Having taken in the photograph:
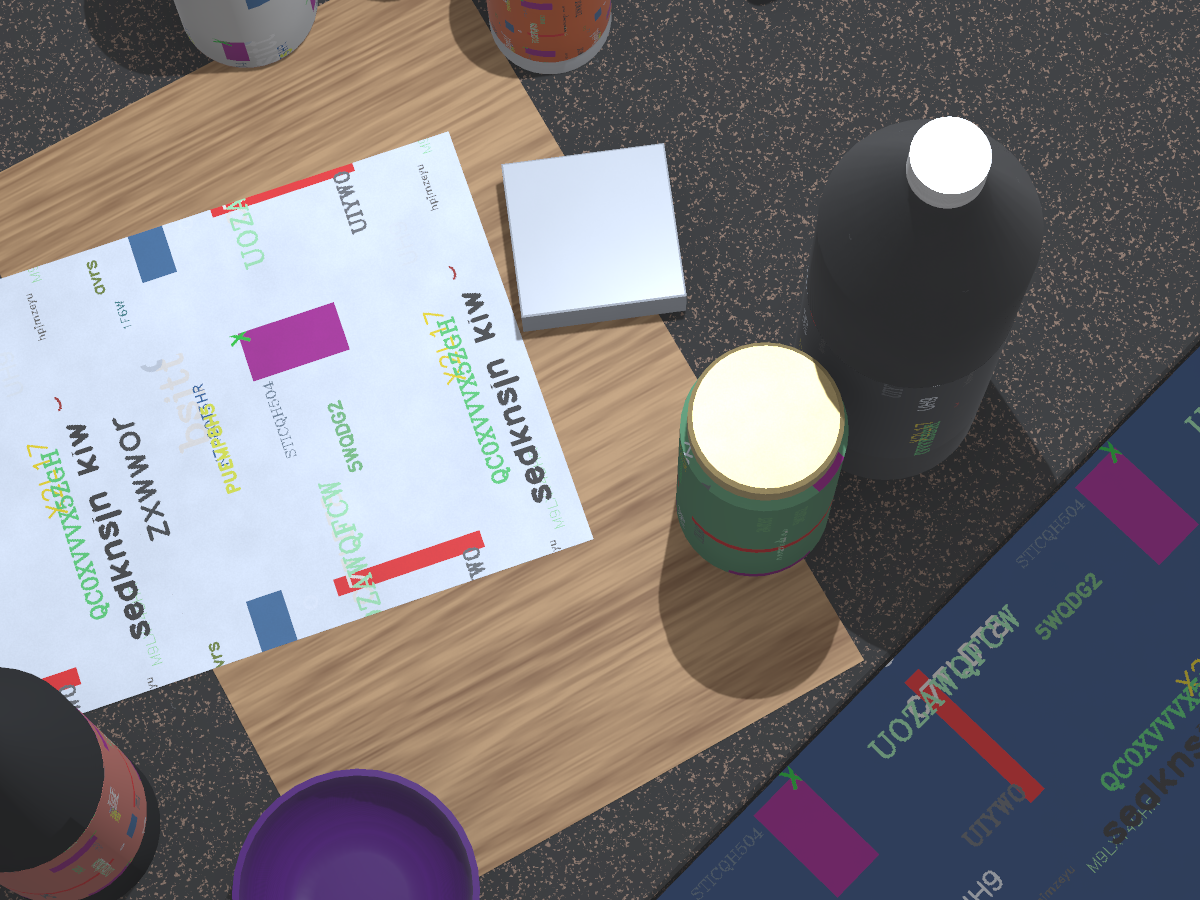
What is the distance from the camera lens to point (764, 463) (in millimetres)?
1246

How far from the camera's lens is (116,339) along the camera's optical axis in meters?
1.422

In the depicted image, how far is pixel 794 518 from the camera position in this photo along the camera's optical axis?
1.286m

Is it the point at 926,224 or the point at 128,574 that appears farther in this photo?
the point at 128,574

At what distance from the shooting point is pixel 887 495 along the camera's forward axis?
1.400 meters

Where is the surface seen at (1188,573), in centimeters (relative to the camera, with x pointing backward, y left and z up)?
(-221.0, -42.6, -8.9)

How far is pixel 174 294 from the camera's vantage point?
4.684 ft

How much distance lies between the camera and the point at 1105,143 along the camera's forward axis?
1.442 metres

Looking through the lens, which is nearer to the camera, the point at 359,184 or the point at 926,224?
the point at 926,224

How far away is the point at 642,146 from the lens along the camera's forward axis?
141.9 cm

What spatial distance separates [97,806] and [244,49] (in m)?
0.393

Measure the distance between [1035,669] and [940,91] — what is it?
827 millimetres

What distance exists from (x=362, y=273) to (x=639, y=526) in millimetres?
178

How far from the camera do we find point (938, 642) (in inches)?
86.60

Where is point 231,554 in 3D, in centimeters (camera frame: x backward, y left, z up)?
(-139.6, 16.8, -4.8)

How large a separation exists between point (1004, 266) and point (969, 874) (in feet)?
3.492
